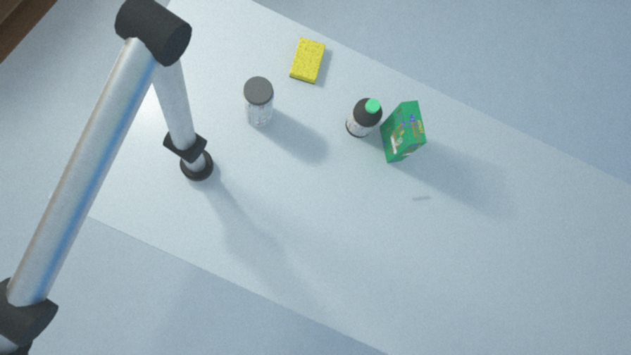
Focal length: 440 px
the spot at pixel x=360, y=122 depth:
99 cm
the sponge at x=307, y=60 depth:
108 cm
the jar at x=258, y=101 depth:
91 cm
the spot at pixel x=369, y=111 depth:
96 cm
the box at x=403, y=132 depth:
95 cm
the bottle at x=363, y=117 depth:
98 cm
